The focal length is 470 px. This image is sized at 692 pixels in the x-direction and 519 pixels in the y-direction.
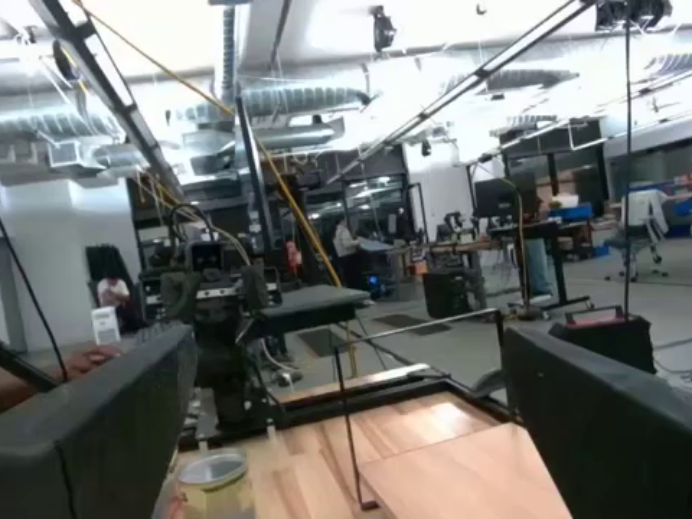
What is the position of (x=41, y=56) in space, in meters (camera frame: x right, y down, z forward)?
(-2.115, -1.408, 3.095)

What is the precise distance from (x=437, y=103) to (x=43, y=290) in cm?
419.4

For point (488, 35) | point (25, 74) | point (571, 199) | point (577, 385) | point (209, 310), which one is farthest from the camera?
point (571, 199)

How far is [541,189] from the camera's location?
15.761ft

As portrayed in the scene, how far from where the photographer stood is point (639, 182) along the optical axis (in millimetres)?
4840

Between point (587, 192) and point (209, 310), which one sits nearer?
point (209, 310)

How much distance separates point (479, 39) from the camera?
4244 mm

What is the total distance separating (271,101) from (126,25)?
1.410 metres

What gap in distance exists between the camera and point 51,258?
4.361m

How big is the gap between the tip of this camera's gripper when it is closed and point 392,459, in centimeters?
44.4

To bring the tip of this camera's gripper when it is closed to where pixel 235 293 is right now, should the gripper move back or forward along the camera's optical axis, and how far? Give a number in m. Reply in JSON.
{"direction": "forward", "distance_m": 0.504}

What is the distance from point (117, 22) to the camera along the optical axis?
10.363 ft

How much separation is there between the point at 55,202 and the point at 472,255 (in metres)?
4.000

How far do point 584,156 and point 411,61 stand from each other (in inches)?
77.46

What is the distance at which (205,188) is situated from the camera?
4.531m

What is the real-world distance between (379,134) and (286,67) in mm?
1149

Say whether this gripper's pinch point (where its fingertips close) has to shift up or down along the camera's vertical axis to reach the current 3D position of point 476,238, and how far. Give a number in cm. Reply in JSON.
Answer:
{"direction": "up", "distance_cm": 20.9}

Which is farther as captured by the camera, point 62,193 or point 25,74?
point 62,193

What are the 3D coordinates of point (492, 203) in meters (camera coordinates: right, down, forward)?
(1.251, -0.477, 4.137)

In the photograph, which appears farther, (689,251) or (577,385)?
(689,251)

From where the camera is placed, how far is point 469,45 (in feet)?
14.229

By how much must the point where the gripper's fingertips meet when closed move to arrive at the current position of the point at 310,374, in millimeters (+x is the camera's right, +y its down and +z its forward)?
(-226, 695, 2809)

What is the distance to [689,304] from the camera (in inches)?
144.93

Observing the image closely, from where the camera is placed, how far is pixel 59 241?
14.371ft

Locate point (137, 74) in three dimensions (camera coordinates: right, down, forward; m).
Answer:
(-1.719, -1.529, 3.750)

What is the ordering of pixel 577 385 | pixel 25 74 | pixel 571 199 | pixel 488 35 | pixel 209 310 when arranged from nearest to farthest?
pixel 577 385 → pixel 209 310 → pixel 25 74 → pixel 488 35 → pixel 571 199

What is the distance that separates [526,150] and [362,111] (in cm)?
169.4
